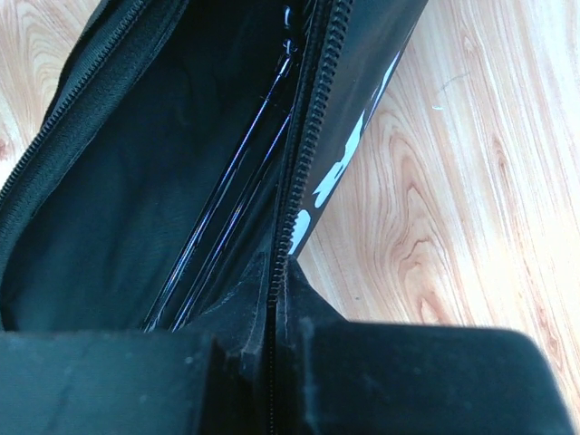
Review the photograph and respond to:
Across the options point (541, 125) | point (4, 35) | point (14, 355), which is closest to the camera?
point (14, 355)

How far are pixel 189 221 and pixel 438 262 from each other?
18.1cm

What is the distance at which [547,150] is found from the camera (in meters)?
0.29

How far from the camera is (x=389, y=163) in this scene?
0.28 metres

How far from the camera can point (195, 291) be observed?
0.892 feet

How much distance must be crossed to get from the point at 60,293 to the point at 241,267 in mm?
127

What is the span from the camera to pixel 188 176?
26.2 centimetres

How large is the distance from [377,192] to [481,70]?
0.365 ft

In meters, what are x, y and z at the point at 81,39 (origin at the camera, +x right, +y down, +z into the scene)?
(-0.131, -0.112, 0.236)

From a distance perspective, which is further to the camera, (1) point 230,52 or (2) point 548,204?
(2) point 548,204

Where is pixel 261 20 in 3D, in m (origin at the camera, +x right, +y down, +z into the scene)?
(-0.019, -0.131, 0.255)

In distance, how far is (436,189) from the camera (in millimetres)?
282

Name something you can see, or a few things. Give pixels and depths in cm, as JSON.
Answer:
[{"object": "racket shafts", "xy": [228, 208], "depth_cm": 26.7}, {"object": "racket cover", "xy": [119, 200], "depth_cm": 25.8}]

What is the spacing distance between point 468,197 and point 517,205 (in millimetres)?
38

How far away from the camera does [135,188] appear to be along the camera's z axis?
259mm

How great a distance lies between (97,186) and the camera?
25.3 centimetres

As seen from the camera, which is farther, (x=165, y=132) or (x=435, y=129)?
(x=435, y=129)

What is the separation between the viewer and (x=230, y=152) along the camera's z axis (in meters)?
0.26
